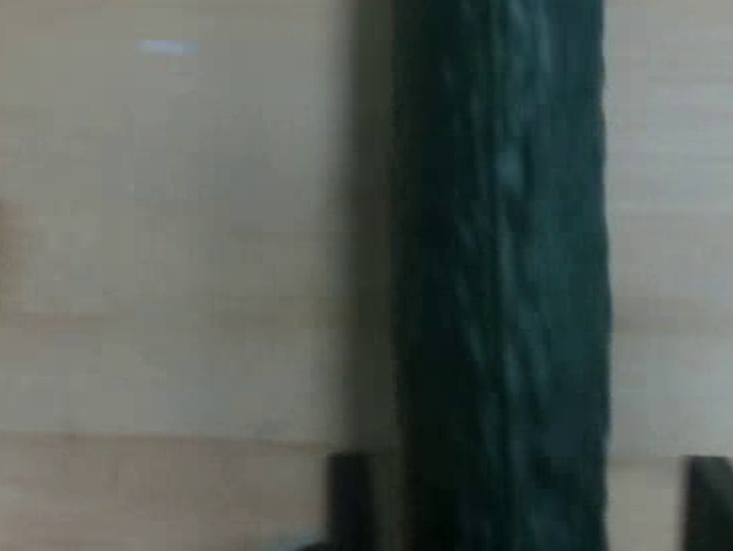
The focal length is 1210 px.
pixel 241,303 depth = 0.24 meters.
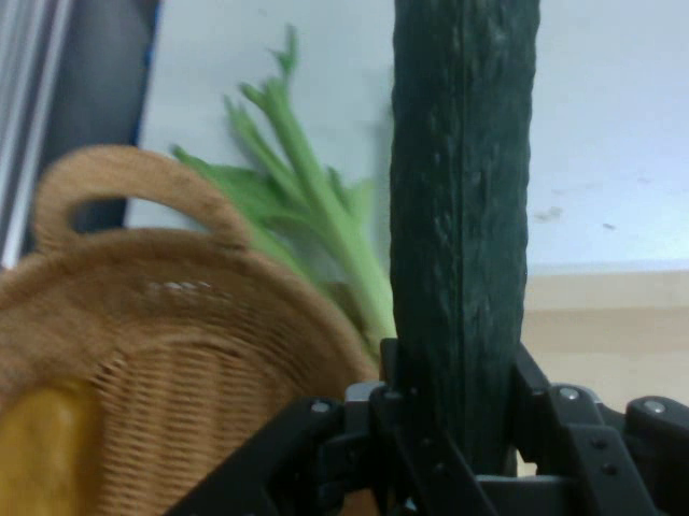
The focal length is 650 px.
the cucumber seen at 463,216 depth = 0.14 meters.
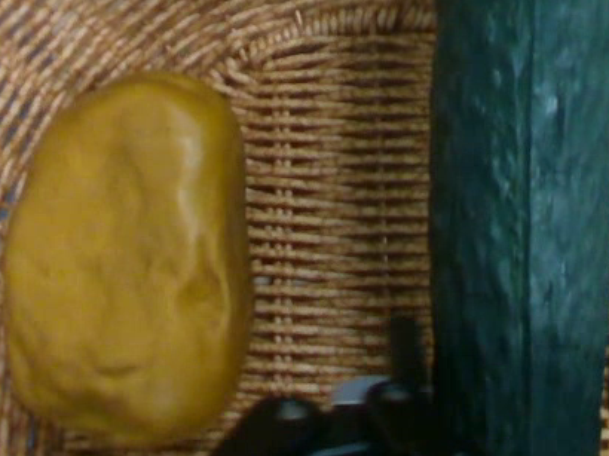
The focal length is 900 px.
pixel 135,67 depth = 0.27 meters.
